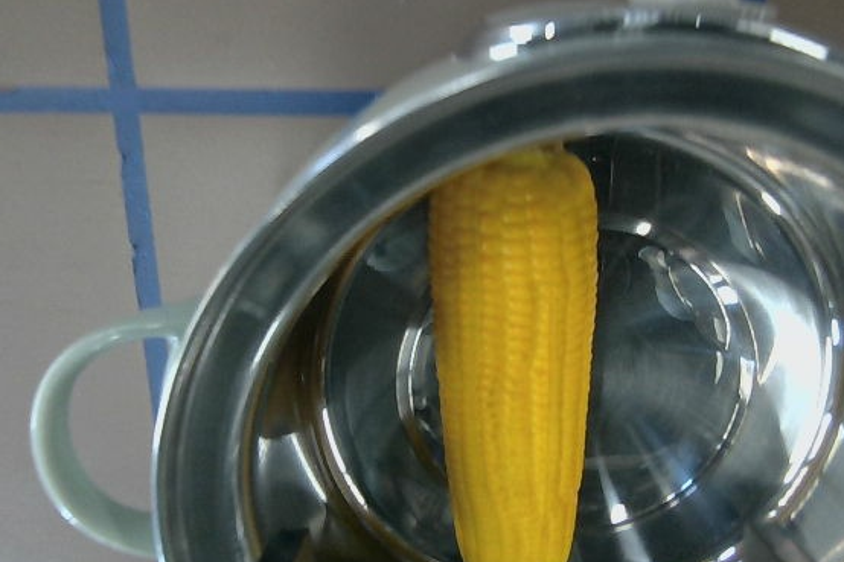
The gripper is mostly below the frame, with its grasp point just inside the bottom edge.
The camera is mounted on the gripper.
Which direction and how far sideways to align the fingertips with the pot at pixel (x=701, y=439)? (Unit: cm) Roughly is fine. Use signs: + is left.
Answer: -8
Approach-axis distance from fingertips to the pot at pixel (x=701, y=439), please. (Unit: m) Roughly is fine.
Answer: 0.11
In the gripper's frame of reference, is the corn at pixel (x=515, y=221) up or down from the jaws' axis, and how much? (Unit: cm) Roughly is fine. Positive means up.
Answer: 7
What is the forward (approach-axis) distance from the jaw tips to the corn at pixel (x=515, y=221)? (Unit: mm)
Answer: 40
